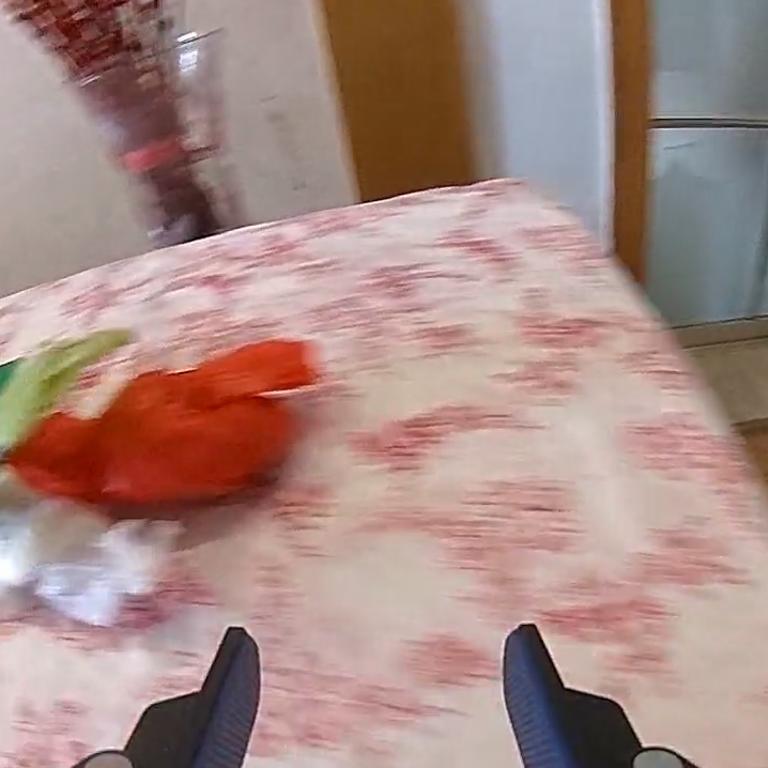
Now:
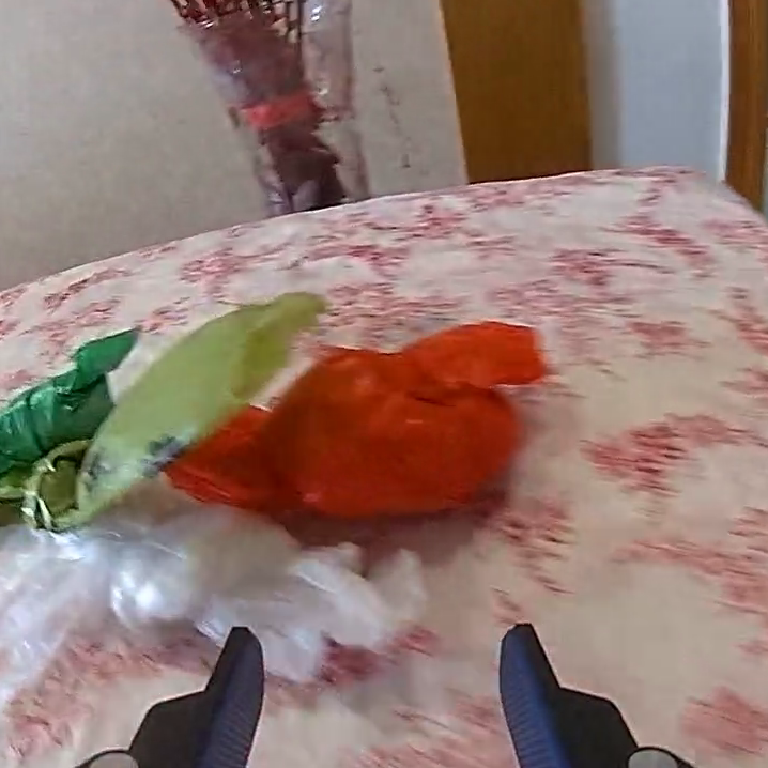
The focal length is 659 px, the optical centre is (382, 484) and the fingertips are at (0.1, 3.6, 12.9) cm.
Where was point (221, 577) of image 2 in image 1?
[52, 549]
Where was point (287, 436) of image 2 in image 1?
[95, 440]
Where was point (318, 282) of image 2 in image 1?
[169, 311]
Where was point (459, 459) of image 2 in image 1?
[227, 453]
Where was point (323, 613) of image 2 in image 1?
[118, 573]
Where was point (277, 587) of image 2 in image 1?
[89, 555]
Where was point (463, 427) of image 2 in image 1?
[233, 427]
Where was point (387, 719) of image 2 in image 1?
[169, 656]
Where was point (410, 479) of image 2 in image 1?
[183, 470]
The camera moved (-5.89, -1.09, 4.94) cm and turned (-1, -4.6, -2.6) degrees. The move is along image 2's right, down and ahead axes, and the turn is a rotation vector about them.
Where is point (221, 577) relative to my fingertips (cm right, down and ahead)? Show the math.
Same point in image 1: (52, 549)
Lens distortion: too large to triangulate
Estimated depth ≈ 17.9 cm
Right of the camera = (x - centre x) * depth / focal length = (221 - 382) * 17.9 / 659 = -4.4 cm
Down from the camera = (y - centre y) * depth / focal length = (577 - 484) * 17.9 / 659 = 2.5 cm
From the fingertips = (right, down, depth) - fingertips = (-4.4, 2.5, 17.9) - (0.1, 3.6, 12.9) = (-4.5, -1.1, 5.0) cm
Would closing now pinch that exact spot? no
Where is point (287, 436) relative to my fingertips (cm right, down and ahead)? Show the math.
Same point in image 1: (95, 440)
Lens distortion: too large to triangulate
Estimated depth ≈ 18.8 cm
Right of the camera = (x - centre x) * depth / focal length = (287 - 382) * 18.8 / 659 = -2.7 cm
Down from the camera = (y - centre y) * depth / focal length = (436 - 484) * 18.8 / 659 = -1.4 cm
From the fingertips = (right, down, depth) - fingertips = (-2.7, -1.4, 18.8) - (0.1, 3.6, 12.9) = (-2.8, -5.0, 5.9) cm
Would closing now pinch that exact spot? no
